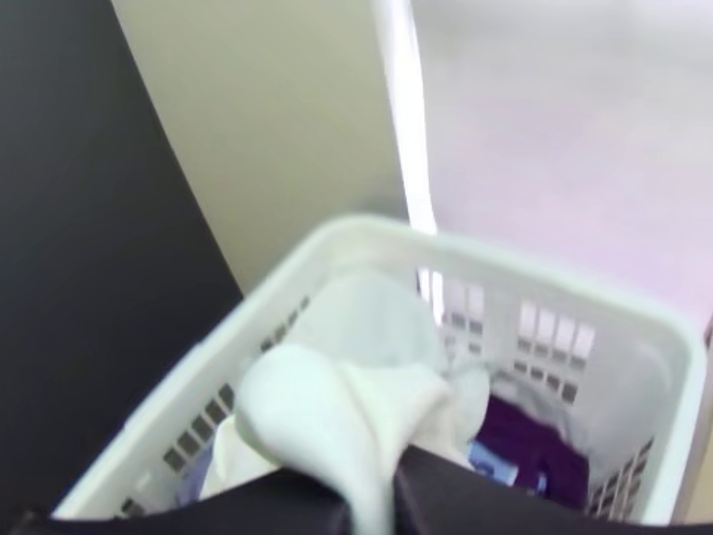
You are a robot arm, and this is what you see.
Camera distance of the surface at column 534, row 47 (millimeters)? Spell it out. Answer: four hundred seventy-eight millimetres
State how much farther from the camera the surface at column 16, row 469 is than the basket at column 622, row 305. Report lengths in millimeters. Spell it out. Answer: four hundred thirty millimetres
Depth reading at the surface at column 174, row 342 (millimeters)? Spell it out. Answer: one thousand one hundred thirty-eight millimetres
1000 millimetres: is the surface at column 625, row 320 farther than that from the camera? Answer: no
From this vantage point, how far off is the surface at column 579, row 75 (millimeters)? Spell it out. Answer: four hundred seventy millimetres
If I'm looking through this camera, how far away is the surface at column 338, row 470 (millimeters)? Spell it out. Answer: seventy-six millimetres
